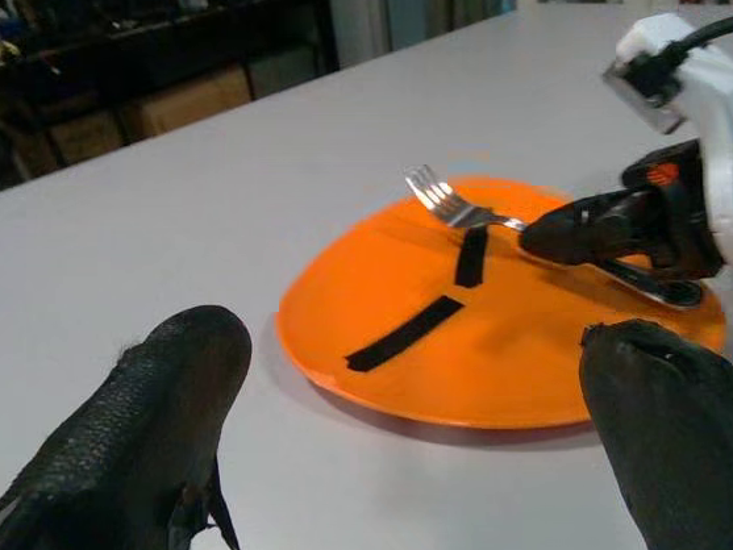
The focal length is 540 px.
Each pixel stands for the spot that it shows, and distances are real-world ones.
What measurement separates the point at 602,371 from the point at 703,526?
30 mm

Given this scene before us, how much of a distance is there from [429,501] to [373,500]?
0.022 metres

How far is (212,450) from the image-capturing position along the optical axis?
86mm

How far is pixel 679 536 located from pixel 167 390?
71 millimetres

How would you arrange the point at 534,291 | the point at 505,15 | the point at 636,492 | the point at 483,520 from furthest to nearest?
the point at 505,15 > the point at 534,291 > the point at 483,520 > the point at 636,492

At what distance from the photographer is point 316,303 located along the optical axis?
30.0 centimetres

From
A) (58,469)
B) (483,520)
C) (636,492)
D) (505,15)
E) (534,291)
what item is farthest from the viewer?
(505,15)

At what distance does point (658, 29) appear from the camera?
0.664 feet

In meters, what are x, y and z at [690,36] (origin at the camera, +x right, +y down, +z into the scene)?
(0.117, -0.087, 0.195)

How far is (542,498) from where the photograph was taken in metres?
0.198

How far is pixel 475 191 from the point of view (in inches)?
14.42

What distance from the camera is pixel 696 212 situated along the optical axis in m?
0.217

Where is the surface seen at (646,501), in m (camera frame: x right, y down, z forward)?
(0.041, 0.034, 0.077)

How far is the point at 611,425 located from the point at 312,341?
7.89 inches

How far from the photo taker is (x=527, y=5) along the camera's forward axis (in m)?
0.904

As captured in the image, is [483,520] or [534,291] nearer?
[483,520]

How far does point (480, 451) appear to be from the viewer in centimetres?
21.9

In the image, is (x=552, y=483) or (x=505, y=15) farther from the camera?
(x=505, y=15)

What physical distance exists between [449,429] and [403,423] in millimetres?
21

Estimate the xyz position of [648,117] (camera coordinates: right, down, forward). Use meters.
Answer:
(0.115, -0.064, 0.219)

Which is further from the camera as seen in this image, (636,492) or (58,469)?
(636,492)

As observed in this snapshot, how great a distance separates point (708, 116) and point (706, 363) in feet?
0.546

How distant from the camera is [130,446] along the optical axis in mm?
61
